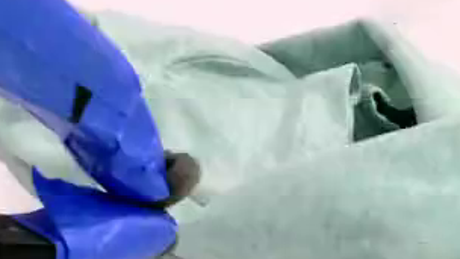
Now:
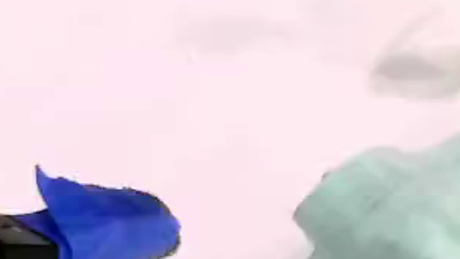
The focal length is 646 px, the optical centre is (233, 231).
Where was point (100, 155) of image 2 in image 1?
out of view
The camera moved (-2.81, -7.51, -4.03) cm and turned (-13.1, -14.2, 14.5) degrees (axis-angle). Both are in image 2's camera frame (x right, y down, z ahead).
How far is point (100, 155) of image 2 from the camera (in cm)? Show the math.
In image 1: out of view, so can't triangulate
Depth ≈ 35.6 cm
